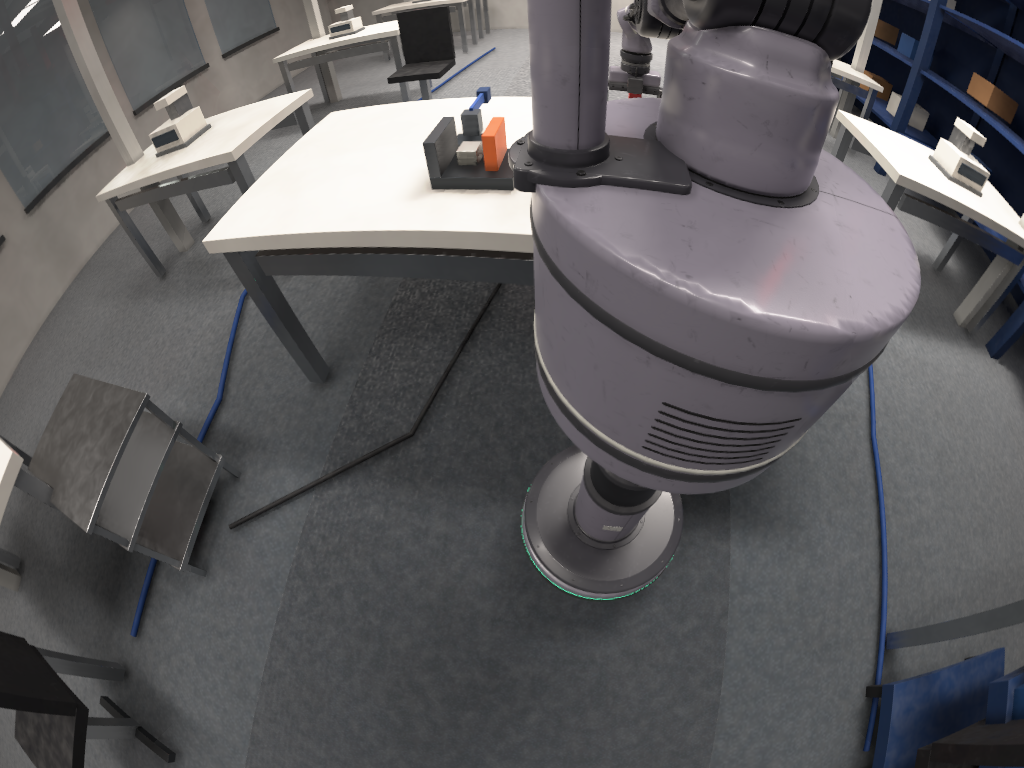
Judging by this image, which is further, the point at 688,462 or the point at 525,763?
the point at 525,763

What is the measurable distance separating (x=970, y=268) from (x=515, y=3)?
6.822 meters

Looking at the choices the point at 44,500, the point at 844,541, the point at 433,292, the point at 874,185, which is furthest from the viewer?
the point at 874,185

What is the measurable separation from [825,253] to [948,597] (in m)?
1.881

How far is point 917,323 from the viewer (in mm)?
1636

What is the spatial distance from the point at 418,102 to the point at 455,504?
4.723 feet

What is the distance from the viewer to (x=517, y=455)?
1.412 meters

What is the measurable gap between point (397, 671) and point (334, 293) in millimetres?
1625

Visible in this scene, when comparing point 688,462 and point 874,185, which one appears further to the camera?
point 874,185

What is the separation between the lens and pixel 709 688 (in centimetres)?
94.8

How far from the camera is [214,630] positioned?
3.552ft

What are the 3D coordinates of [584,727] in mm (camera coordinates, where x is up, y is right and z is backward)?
(-956, 202, -928)

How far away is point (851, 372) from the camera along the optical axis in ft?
0.751

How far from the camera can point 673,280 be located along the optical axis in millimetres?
215

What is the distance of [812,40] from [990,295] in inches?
112.26

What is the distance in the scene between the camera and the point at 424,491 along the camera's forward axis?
1359mm

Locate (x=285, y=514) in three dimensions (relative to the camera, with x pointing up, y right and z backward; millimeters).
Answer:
(-458, -795, -1328)

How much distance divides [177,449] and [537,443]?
4.559 ft

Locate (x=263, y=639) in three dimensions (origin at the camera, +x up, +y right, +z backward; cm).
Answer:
(-83.7, -81.4, -108.1)

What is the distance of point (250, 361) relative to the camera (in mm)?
1722

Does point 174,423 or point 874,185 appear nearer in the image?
point 174,423

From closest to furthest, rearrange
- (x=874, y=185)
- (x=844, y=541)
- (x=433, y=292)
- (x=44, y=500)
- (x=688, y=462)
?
(x=688, y=462) < (x=44, y=500) < (x=844, y=541) < (x=433, y=292) < (x=874, y=185)

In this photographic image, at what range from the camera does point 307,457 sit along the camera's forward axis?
144.8 centimetres
